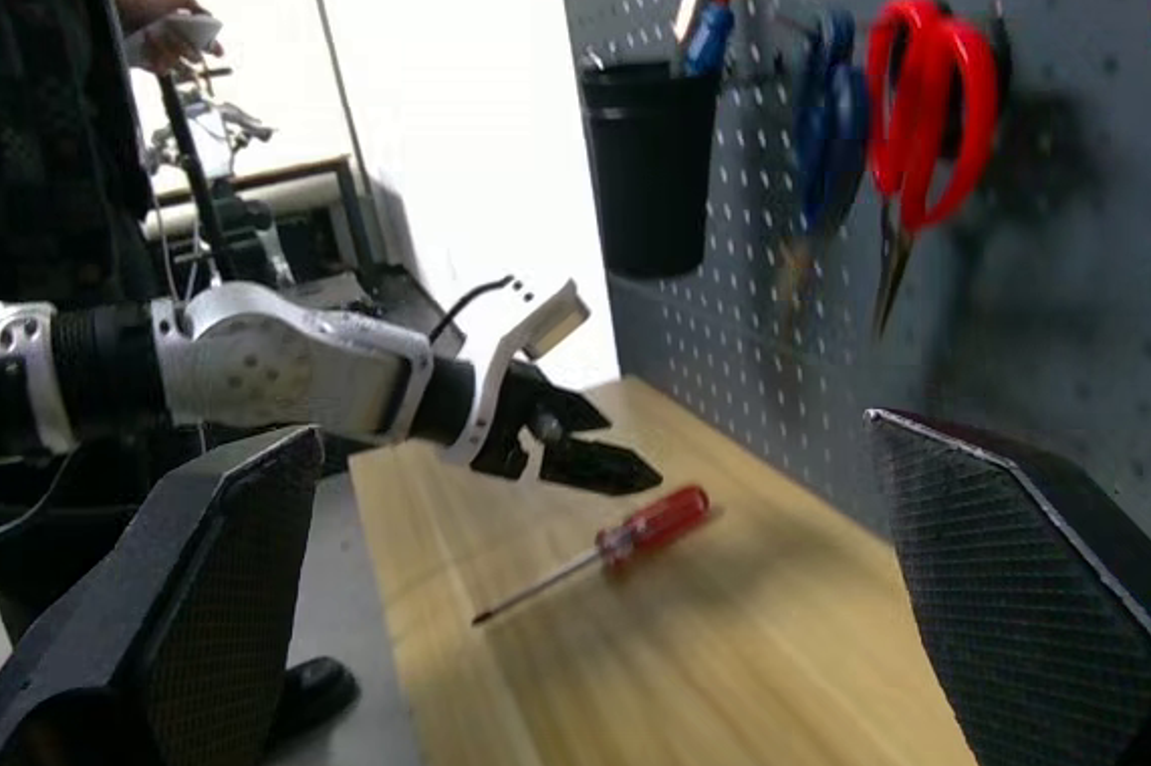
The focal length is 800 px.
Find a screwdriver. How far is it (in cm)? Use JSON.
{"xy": [648, 529], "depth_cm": 52.9}
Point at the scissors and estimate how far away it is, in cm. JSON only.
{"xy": [948, 55], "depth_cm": 29.1}
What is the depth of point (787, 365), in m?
0.52
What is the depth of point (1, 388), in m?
0.33
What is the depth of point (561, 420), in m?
0.43
